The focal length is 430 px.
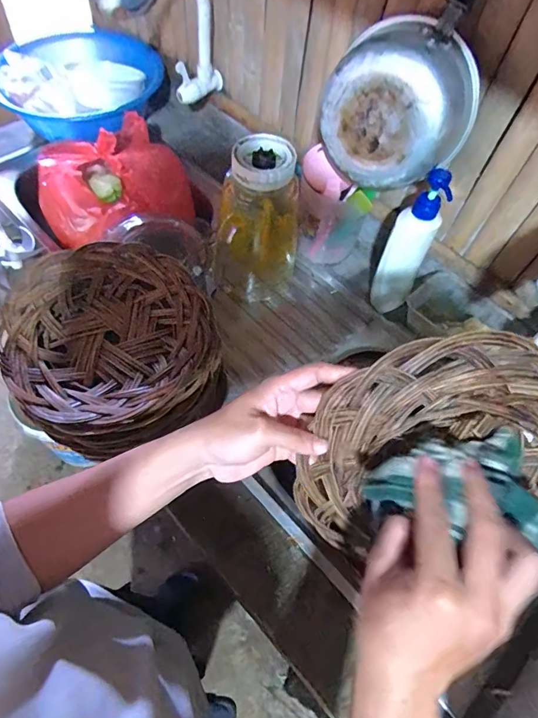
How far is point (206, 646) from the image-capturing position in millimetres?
1229

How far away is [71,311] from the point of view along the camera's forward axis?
0.528 meters

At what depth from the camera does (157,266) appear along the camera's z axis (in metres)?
0.547

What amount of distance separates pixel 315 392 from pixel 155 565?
1.225m

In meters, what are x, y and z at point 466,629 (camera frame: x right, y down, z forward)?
(0.110, 0.152, 0.241)

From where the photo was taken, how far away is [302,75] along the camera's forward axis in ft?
2.589

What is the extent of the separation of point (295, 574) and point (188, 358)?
0.310 m

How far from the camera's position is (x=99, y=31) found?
103.0 cm

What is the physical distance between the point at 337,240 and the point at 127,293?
44.3cm

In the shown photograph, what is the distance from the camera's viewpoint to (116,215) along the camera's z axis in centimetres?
78.0

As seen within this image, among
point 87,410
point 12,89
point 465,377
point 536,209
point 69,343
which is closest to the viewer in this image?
point 465,377

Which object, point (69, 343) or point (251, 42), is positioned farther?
point (251, 42)

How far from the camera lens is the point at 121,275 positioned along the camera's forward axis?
548mm

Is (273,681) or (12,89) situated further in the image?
(273,681)

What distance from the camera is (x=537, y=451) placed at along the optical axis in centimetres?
33.3

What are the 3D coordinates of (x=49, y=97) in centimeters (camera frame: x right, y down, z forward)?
(-52.8, -62.5, 103.2)

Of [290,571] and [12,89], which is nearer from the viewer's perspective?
[290,571]

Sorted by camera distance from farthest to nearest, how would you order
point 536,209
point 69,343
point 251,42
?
point 251,42 → point 536,209 → point 69,343

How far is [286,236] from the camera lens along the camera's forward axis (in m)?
0.705

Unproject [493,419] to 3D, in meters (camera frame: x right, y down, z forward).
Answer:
(0.162, 0.045, 0.322)

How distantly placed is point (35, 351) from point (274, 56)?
2.299 feet

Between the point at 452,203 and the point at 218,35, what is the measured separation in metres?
0.555

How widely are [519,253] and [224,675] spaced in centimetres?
129.0
